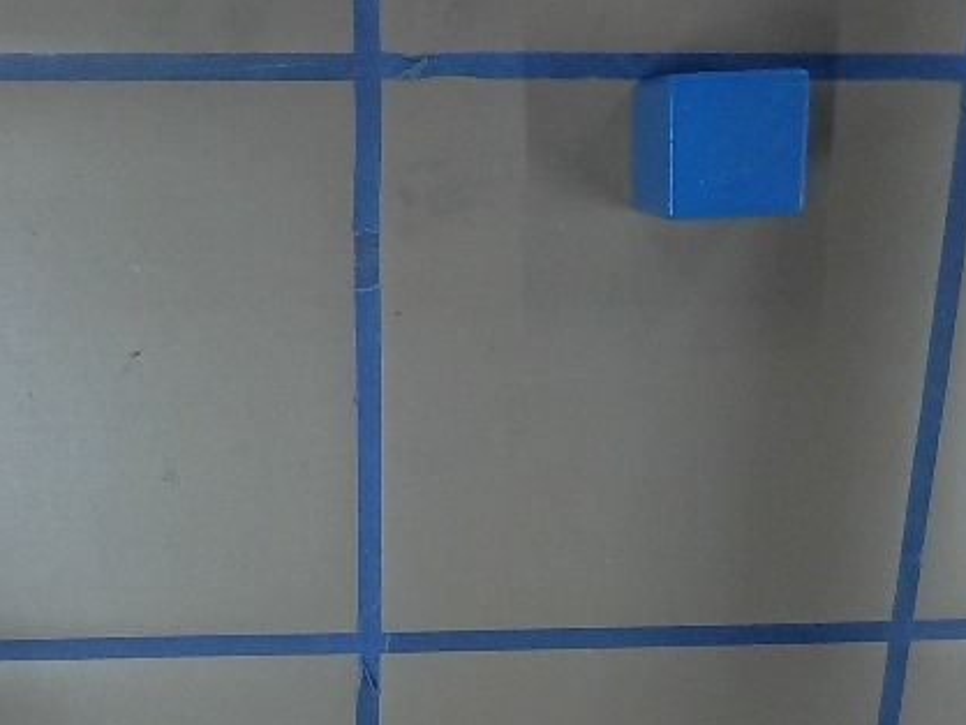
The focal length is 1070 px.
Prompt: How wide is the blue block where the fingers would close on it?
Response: 62 mm

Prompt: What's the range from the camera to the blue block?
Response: 373 mm

